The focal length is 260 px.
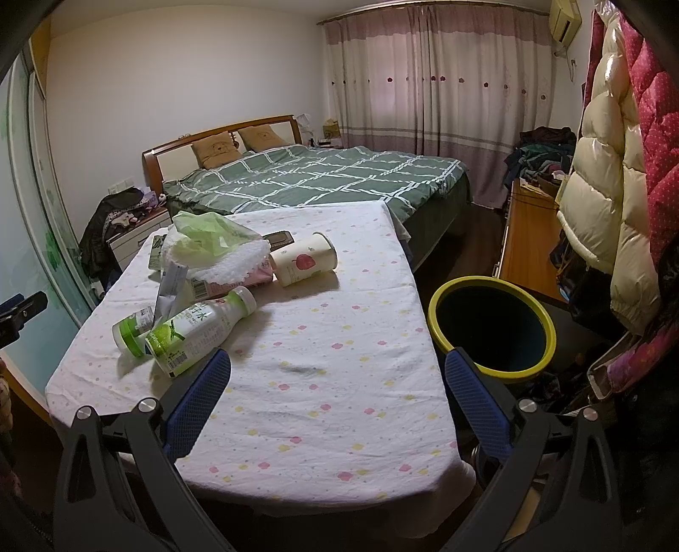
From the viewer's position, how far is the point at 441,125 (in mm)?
2434

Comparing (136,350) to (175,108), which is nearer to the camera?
(136,350)

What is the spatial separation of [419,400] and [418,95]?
323.1 centimetres

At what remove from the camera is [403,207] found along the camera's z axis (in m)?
1.072

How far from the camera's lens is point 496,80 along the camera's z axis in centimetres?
174.9

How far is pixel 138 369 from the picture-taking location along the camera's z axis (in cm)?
25.8

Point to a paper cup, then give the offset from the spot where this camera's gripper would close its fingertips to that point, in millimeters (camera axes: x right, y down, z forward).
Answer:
[304,266], offset (-47, -53, 235)

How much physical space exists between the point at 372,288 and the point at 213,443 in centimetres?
28.5

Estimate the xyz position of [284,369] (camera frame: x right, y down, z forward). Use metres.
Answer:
(-0.057, 0.099, 0.266)

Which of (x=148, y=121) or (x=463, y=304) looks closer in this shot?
(x=463, y=304)

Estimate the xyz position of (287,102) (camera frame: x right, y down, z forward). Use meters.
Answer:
(-0.624, -2.228, 2.724)

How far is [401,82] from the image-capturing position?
7.880 feet

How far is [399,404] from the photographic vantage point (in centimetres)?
22.2

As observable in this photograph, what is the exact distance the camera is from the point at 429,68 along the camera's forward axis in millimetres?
2106

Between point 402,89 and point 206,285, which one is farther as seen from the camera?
point 402,89

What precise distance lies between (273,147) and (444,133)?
6.310 feet

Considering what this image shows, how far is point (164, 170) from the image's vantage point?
1.856 meters

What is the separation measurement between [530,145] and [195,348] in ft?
8.064

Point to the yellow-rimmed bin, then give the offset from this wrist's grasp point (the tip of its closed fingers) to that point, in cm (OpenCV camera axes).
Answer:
(492, 329), offset (31.6, 6.9, 32.6)
